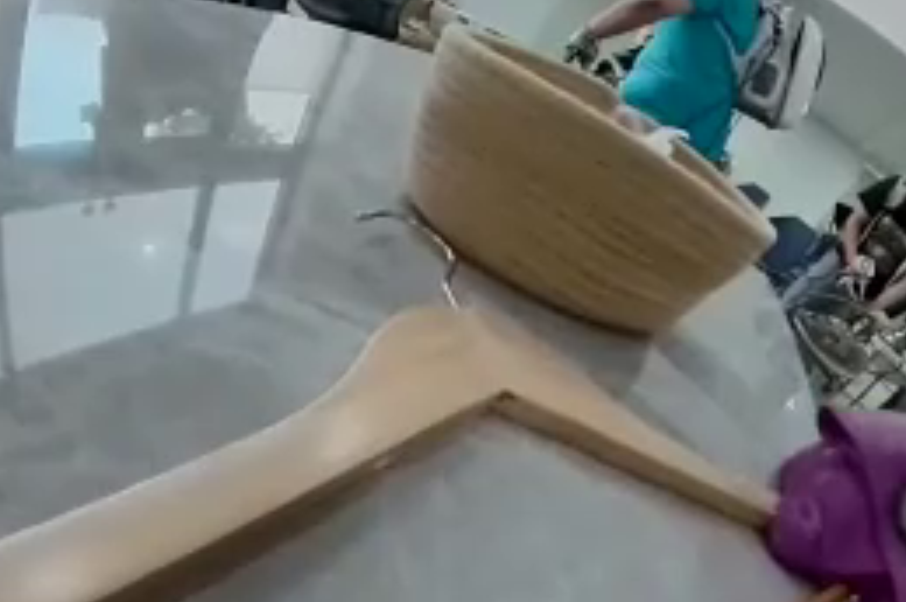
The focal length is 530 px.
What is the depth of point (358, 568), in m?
0.114
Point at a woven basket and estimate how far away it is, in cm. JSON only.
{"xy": [571, 194], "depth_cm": 22.7}
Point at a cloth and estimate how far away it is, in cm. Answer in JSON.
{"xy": [886, 523], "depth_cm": 19.4}
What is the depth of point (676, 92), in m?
1.577
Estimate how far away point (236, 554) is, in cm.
9.8
